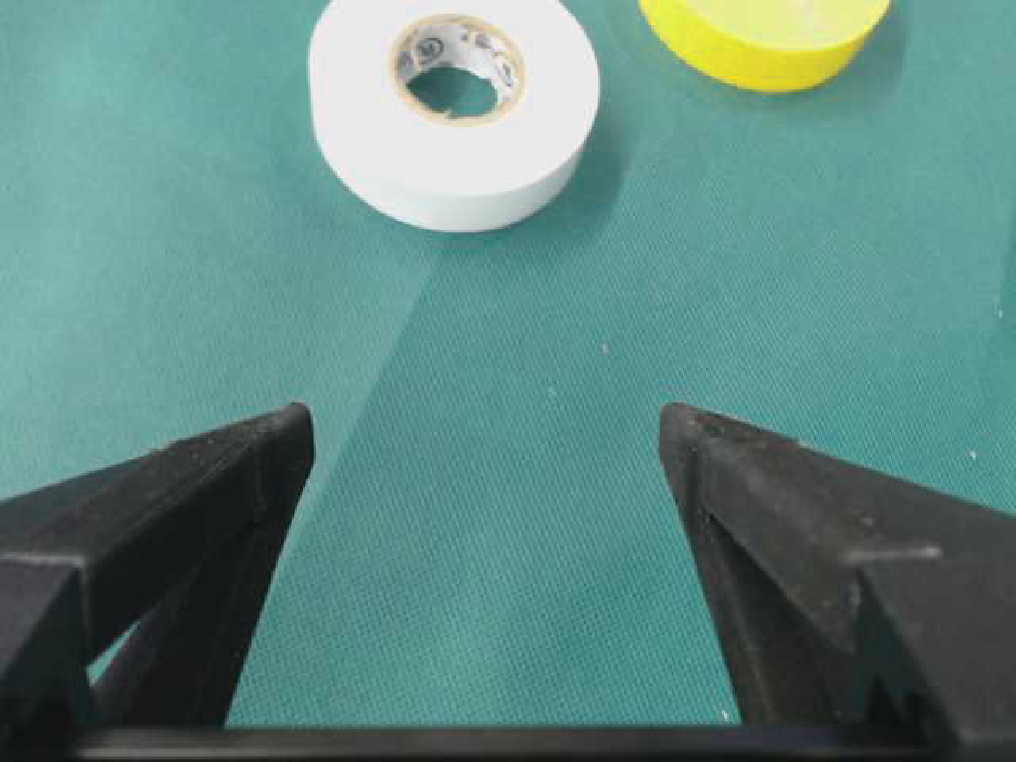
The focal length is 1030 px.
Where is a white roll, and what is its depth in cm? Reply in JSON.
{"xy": [432, 170], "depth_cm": 26.1}
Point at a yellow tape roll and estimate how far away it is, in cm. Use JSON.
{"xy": [770, 46], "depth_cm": 29.2}
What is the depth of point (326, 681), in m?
0.229
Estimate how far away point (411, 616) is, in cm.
23.7
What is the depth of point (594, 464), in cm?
25.8
